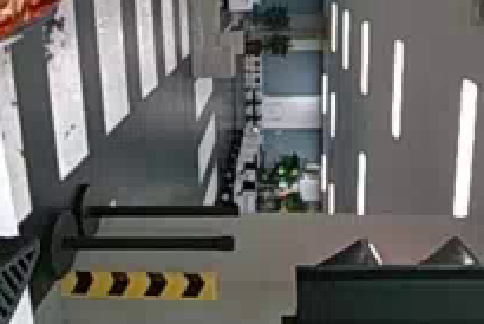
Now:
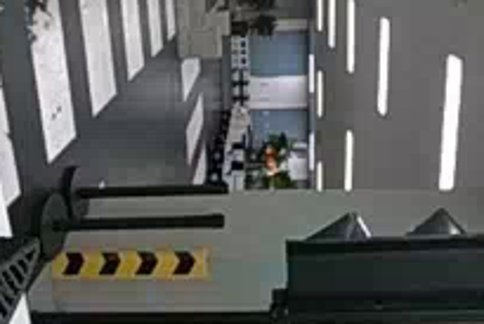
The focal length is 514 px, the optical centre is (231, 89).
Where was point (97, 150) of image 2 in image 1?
[109, 168]
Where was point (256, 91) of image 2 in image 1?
[269, 110]
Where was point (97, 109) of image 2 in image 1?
[110, 128]
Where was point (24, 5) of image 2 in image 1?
[42, 25]
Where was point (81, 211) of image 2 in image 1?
[91, 230]
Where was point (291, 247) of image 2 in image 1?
[301, 273]
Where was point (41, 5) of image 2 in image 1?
[58, 24]
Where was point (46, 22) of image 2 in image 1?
[62, 41]
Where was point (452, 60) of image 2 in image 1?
[466, 84]
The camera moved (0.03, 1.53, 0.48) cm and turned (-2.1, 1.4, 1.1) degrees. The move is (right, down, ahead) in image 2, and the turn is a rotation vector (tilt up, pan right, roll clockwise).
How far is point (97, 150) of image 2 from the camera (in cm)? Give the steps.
In image 1: (109, 168)
Lens distortion: small
With the camera's turn undone = (109, 168) rotated by (2.1, -1.4, -1.1) degrees = (98, 152)
Parallax in y = 152 - 150 = 2 px, too small to triangulate
Estimated depth ≈ 338.3 cm
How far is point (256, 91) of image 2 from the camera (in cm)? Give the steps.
In image 1: (269, 110)
Lens distortion: small
With the camera's turn undone = (269, 110) rotated by (2.1, -1.4, -1.1) degrees = (257, 91)
Parallax in x = 257 - 256 = 1 px, too small to triangulate
Estimated depth ≈ 1193.0 cm
